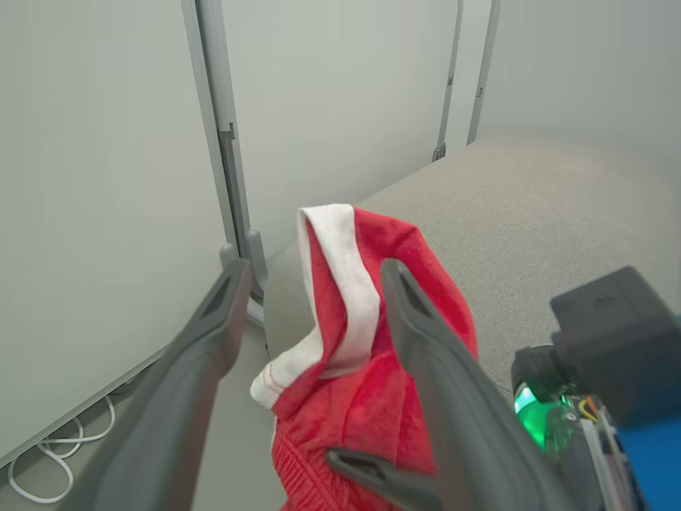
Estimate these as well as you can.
Query: Let me know the depth of point (445, 254). [millimetres] No need to be exact.
Result: 518
Query: Could you work out the distance between point (489, 208) and point (71, 257)? [millimetres] No need to be exact.
Result: 716
Query: What's the z-distance of point (489, 208) from the camera? [millimetres] No need to be exact.
Result: 631
Query: Guess how far point (272, 162) is from the lens. [millimetres] No need to be exact.
Result: 812
Query: Relative to the camera, is point (482, 336) farther off than point (347, 66)? Return a boolean.
Result: false
Query: Along the viewing direction, how far away is point (71, 257)? [millimetres] No need to be exact.
Result: 531
Query: How far from the camera would you say point (207, 30) is? [millimetres] No need to be exact.
Result: 584
Query: Distance from point (272, 162) to point (445, 254)? [millimetres] No need to be exact.
Result: 485
